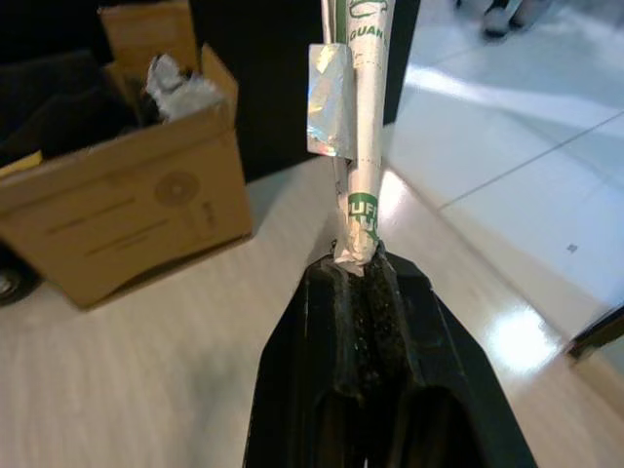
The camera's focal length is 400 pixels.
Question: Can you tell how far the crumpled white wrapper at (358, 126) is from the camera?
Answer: 9.6 centimetres.

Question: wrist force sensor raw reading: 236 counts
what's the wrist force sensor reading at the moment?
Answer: the wrist force sensor reads 236 counts.

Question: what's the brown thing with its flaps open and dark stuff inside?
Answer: it's an open cardboard box.

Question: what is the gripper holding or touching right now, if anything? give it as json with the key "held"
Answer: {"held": "a white wrapper with green printing and a shiny silvery patch"}

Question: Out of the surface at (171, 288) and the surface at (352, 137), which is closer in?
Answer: The surface at (352, 137).

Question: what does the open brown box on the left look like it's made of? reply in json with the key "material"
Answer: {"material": "cardboard"}

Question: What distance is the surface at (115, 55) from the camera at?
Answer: 66.6 centimetres.

